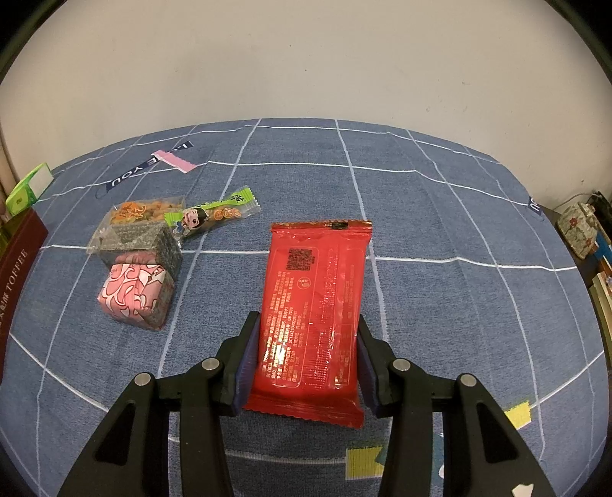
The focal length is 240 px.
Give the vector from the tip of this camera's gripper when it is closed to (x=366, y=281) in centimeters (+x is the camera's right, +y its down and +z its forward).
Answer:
(3.9, -2.3, 1.9)

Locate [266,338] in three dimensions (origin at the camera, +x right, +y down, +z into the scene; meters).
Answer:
(-0.018, 0.036, 0.104)

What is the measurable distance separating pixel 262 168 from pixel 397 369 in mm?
222

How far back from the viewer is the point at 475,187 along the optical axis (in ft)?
0.79

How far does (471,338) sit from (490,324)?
25 mm

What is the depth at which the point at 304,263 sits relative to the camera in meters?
0.12

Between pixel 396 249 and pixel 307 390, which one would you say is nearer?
pixel 307 390

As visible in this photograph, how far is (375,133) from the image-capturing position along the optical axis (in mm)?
314

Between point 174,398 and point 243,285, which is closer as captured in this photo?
point 174,398

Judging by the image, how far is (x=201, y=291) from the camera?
0.14 metres

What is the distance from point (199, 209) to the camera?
0.16 m

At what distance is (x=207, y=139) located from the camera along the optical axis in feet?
0.96

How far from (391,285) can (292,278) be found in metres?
0.07

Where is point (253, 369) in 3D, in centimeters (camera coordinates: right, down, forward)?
(-2.2, 4.7, 9.2)

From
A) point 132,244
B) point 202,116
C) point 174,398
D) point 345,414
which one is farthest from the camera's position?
point 202,116

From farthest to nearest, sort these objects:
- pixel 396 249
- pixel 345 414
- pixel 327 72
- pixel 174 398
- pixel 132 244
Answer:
pixel 327 72
pixel 396 249
pixel 132 244
pixel 345 414
pixel 174 398

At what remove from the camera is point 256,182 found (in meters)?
0.21

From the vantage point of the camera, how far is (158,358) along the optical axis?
10.9 cm

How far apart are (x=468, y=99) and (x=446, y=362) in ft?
1.44

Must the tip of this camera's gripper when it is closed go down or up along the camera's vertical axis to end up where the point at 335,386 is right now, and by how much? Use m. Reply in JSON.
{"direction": "down", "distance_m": 0.017}

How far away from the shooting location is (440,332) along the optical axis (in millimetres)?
124

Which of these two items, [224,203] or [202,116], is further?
[202,116]

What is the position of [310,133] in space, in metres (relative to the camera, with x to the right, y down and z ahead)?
(0.008, -0.178, 0.299)

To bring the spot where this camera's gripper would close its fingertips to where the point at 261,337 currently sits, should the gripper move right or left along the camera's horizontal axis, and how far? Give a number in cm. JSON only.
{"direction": "left", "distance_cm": 2.1}

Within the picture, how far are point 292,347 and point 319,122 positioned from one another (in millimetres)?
348

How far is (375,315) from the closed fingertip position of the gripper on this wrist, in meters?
0.04
